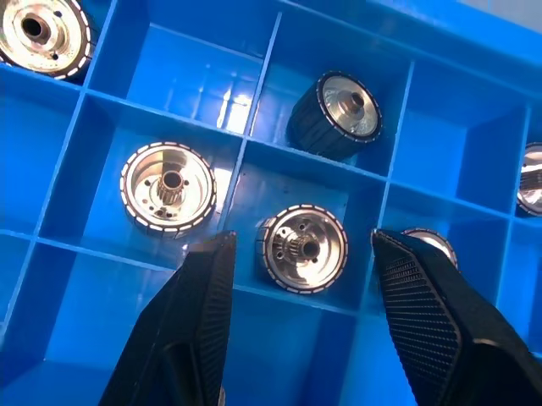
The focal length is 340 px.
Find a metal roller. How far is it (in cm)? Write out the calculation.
Position in the image: (301, 243)
Endpoints: (284, 210), (323, 288)
Size in the image = √((323 - 284)² + (288 - 210)²) = 87 px
Physical size ≈ 3.7 cm
Depth = focal length × physical size / size in the image = 340 × 3.7 / 87 = 14.5 cm
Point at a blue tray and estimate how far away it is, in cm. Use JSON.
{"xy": [201, 75], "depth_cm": 16.3}
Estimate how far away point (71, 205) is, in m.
0.129
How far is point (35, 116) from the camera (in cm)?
14.4
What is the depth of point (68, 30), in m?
0.129
